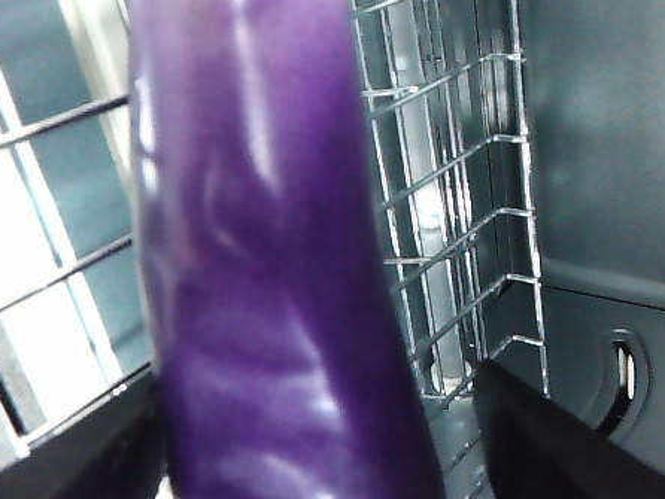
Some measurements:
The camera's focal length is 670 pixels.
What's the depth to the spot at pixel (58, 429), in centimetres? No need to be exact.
16
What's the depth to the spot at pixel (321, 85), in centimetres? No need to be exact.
10
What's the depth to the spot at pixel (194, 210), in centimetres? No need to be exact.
10
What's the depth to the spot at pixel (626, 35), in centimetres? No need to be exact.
24
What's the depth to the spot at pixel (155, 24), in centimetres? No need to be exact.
9
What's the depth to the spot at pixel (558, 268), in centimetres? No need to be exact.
30
